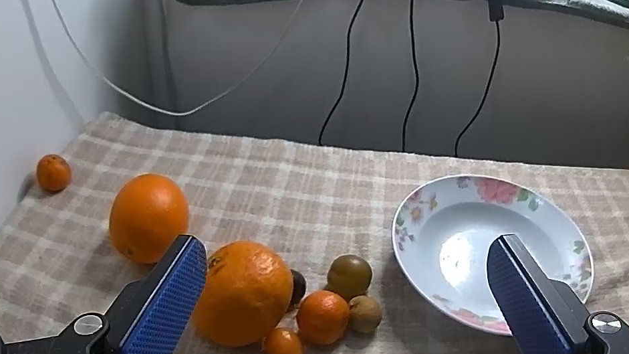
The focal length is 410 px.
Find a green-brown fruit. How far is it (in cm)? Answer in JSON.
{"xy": [349, 274], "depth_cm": 29.0}
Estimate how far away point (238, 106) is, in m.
0.61
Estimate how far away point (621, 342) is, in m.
0.06
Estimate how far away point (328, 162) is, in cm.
43.9
